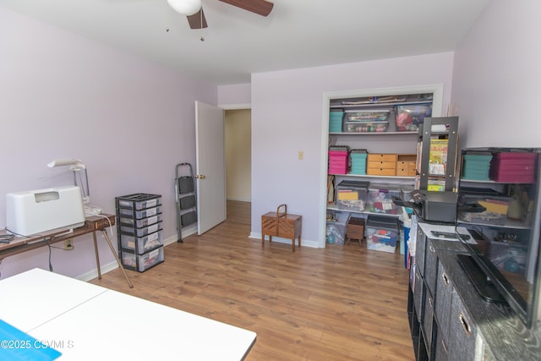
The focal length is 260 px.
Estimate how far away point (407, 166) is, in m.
3.258
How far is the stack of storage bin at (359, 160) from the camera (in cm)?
341.2
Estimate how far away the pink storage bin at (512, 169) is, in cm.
91.7
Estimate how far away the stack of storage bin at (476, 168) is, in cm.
119.8
